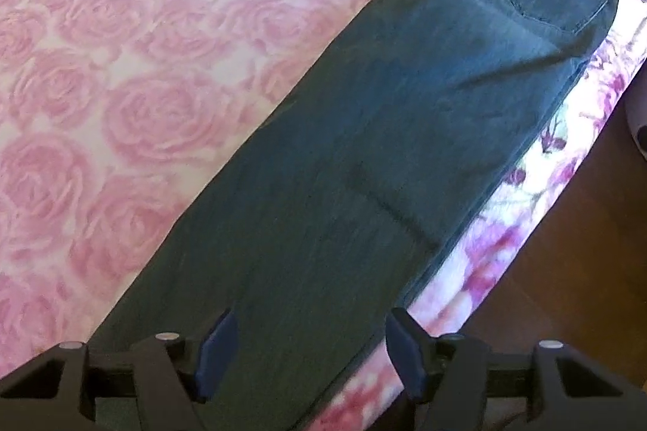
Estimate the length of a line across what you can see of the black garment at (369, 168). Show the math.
True size ≈ 18.9 cm
Edges: (285, 100), (456, 239)
Size in the image = √((456 − 285)² + (239 − 100)²) = 220 px
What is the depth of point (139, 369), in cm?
8.4
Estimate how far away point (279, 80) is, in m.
0.396
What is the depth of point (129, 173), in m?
0.351
